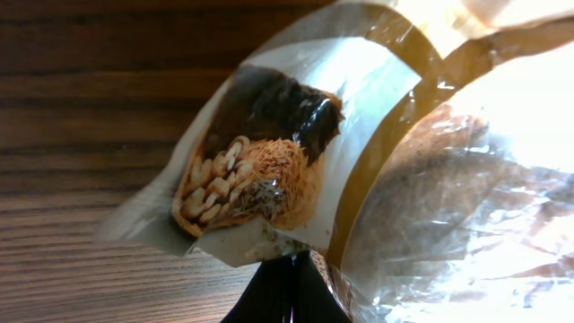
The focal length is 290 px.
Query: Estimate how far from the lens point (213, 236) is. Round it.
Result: 8 centimeters
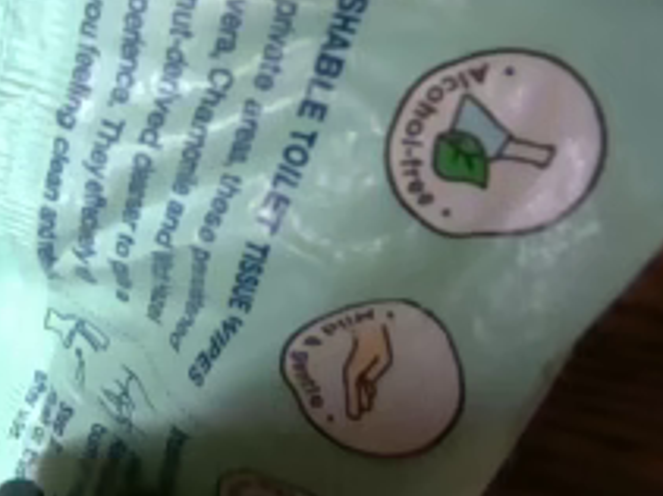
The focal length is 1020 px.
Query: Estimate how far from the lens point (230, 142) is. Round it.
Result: 7 centimeters
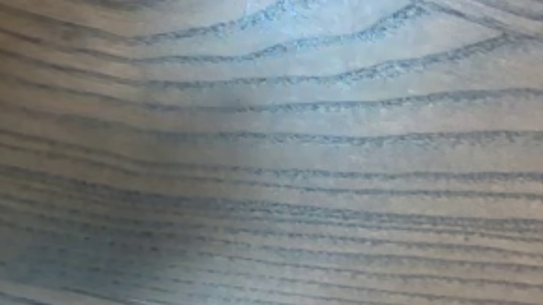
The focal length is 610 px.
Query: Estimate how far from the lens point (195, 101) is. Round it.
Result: 20 centimeters
